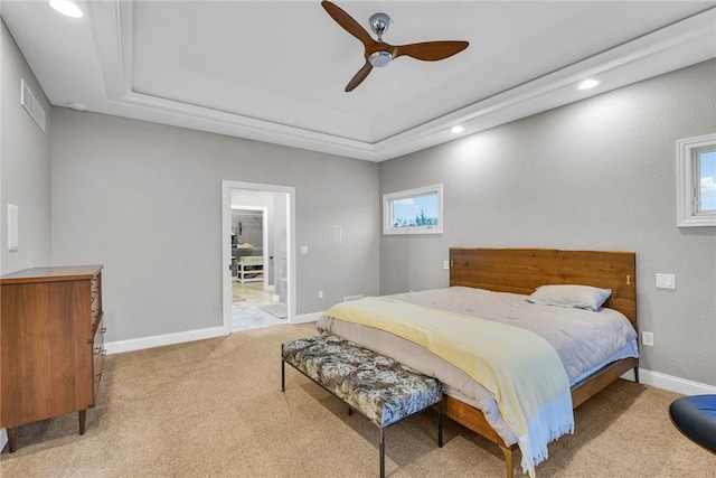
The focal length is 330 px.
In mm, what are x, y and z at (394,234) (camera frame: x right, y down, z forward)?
(627, -77, 5645)

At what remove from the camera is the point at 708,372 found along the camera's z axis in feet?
8.56

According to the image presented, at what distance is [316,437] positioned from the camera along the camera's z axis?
6.99ft

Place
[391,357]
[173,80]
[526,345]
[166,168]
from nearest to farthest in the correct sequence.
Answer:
[526,345] < [391,357] < [173,80] < [166,168]

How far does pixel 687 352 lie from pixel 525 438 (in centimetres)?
218

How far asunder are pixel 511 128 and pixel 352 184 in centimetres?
261

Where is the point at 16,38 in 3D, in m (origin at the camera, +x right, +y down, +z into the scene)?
(-2.39, -1.40, 2.29)

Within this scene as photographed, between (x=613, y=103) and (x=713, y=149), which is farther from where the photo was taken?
(x=613, y=103)

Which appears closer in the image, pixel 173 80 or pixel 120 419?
pixel 120 419

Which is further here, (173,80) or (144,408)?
(173,80)

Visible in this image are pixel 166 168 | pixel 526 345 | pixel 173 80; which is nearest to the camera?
pixel 526 345

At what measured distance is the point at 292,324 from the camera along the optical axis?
16.3 feet

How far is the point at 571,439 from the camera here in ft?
6.87

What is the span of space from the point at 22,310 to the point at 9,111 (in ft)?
4.51

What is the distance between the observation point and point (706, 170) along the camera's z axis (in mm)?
2654

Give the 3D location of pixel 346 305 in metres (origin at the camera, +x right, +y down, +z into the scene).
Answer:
(-0.11, 0.61, 3.01)

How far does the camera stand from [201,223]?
4.26m

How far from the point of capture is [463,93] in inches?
145

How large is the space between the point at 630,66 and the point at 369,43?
7.27ft

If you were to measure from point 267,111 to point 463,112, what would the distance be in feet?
7.88

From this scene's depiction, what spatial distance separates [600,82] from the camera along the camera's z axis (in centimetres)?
297

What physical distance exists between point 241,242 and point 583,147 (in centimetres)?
1073

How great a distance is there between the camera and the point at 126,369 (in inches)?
127
